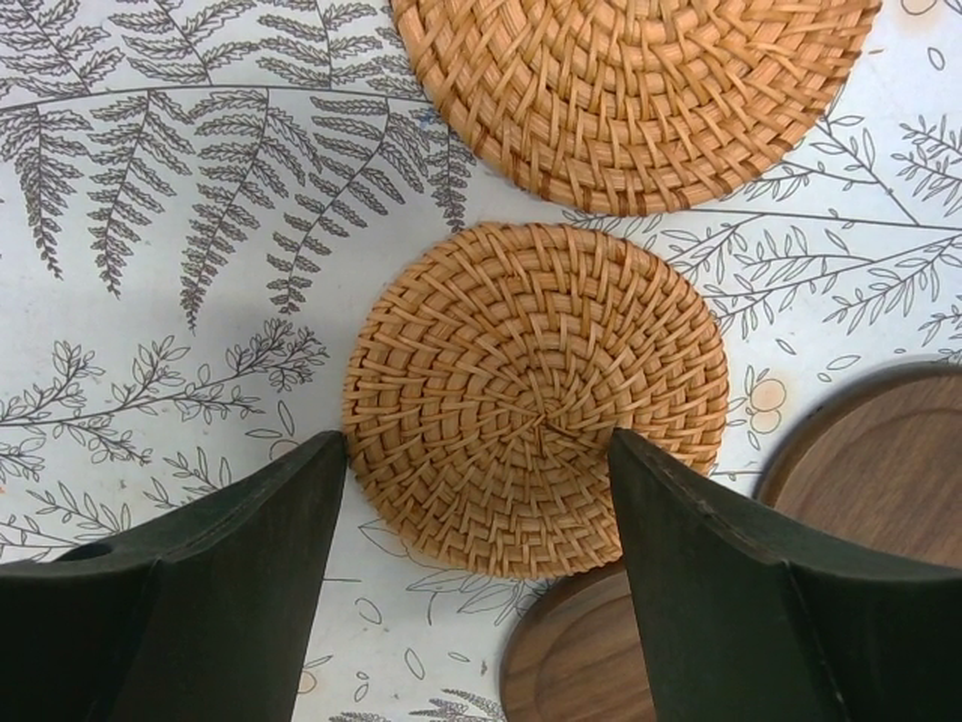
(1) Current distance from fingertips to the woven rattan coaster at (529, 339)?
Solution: 0.030 m.
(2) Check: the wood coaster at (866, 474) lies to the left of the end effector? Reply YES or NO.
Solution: NO.
